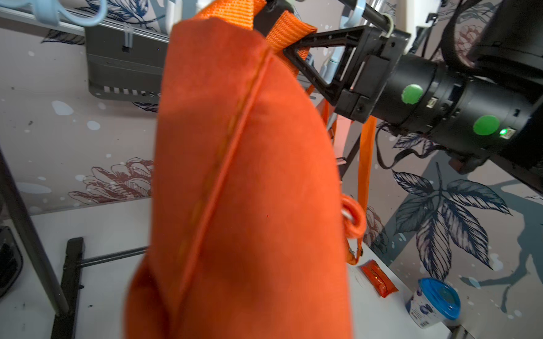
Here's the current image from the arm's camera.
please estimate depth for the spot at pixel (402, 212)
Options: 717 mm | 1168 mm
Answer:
717 mm
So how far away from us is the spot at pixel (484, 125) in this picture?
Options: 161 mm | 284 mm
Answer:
161 mm
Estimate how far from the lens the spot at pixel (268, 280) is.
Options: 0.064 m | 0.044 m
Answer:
0.064 m
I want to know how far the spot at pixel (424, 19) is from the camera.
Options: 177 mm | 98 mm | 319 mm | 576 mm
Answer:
177 mm
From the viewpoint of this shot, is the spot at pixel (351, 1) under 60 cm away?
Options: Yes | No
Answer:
Yes
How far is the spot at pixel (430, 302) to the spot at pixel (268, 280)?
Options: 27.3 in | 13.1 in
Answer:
27.3 in
